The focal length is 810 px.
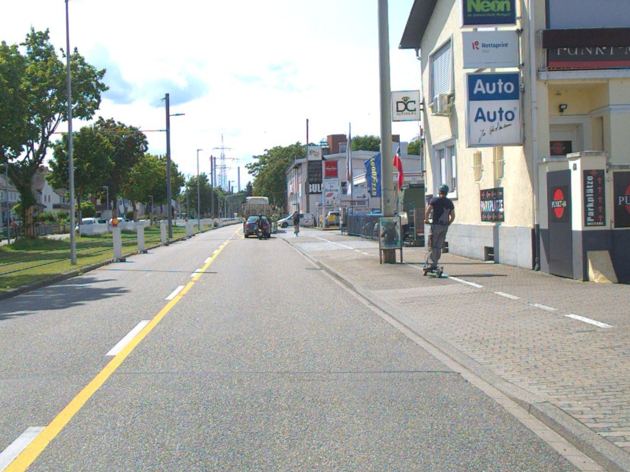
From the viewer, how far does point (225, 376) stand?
747 centimetres

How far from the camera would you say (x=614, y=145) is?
18.2 meters

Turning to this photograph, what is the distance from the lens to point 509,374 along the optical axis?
757cm

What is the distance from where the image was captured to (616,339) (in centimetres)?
898

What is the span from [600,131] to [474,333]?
34.8 feet

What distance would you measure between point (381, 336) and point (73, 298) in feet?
25.6

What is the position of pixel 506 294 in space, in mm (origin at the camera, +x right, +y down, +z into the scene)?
(3187, 933, 13670)

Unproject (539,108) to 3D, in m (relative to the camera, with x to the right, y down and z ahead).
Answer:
(4.95, -2.68, 18.03)

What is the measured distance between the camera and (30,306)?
1431 cm

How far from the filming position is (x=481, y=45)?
18.3m

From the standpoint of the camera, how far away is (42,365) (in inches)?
315

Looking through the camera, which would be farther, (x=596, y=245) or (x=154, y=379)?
(x=596, y=245)

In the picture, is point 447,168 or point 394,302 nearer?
point 394,302

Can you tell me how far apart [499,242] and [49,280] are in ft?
37.3

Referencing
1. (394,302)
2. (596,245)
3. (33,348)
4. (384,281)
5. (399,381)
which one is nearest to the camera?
(399,381)

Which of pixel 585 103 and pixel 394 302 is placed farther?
pixel 585 103

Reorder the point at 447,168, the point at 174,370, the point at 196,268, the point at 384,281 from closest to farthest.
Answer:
the point at 174,370 → the point at 384,281 → the point at 196,268 → the point at 447,168

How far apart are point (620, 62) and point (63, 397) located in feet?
50.1

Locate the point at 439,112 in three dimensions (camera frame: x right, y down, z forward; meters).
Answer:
(3.78, -3.59, 24.61)

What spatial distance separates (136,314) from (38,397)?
18.7ft

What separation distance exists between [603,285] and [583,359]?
680 cm

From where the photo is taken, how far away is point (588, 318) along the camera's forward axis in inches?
419

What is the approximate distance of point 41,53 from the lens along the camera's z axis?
5451cm
